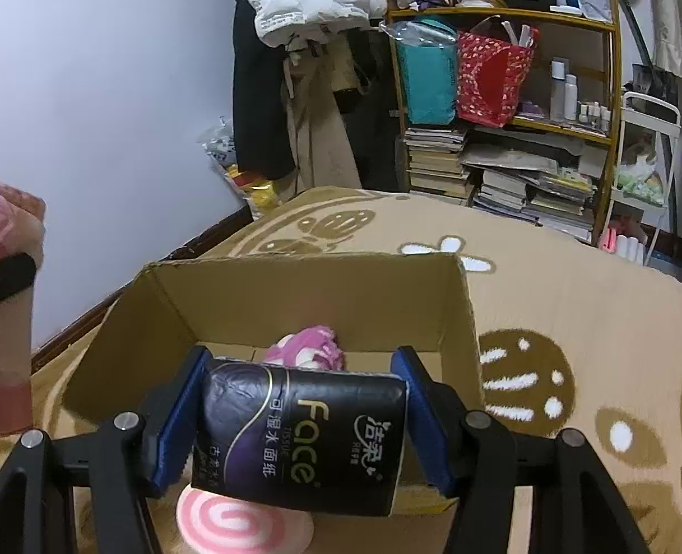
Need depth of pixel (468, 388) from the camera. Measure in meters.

0.168 m

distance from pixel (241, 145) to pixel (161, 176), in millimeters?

303 mm

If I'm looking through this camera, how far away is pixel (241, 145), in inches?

40.5 in

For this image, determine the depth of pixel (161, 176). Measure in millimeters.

1029 mm

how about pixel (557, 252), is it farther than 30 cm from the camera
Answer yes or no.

yes

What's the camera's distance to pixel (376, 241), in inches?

17.4 in

